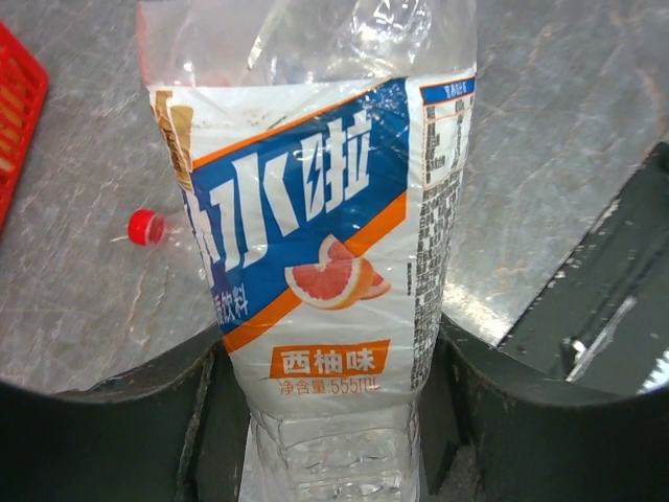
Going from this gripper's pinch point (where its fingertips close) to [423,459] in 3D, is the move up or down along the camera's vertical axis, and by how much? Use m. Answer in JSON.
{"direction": "down", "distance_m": 0.041}

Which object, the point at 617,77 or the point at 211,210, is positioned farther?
the point at 617,77

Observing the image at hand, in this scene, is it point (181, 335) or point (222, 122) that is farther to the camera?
point (181, 335)

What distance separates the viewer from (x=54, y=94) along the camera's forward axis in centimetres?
41.4

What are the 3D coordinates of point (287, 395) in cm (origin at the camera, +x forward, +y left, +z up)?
(9.5, 1.2, -3.4)

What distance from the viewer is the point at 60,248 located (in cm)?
38.5

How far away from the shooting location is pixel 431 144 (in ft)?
0.237

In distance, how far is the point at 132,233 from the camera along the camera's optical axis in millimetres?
345

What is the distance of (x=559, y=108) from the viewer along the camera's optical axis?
40.3 centimetres

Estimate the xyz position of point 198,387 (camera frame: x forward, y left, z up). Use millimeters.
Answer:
(79, 28, -26)

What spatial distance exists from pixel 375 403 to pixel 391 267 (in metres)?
0.038

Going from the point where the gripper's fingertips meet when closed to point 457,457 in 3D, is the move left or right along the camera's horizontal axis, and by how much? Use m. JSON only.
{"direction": "right", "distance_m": 0.027}

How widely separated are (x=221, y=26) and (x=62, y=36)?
1.586ft

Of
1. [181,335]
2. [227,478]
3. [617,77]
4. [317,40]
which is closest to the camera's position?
[317,40]

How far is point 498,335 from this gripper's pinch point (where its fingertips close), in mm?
264

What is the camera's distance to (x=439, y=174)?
2.97 inches

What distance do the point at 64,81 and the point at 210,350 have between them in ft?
1.499

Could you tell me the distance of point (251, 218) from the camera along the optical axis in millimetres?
77

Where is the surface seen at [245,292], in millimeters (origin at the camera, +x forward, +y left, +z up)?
(83, 19, -8)

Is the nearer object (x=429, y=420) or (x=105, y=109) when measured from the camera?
(x=429, y=420)

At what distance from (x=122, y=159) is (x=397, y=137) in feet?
1.331

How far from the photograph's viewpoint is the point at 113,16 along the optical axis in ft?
1.411

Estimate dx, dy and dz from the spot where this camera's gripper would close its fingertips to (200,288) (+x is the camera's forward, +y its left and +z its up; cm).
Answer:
(22.7, 12.7, -1.3)

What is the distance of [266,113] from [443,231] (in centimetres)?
4.1

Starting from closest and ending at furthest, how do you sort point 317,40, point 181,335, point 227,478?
point 317,40
point 227,478
point 181,335

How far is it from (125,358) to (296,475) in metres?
0.316

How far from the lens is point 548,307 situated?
0.367 metres
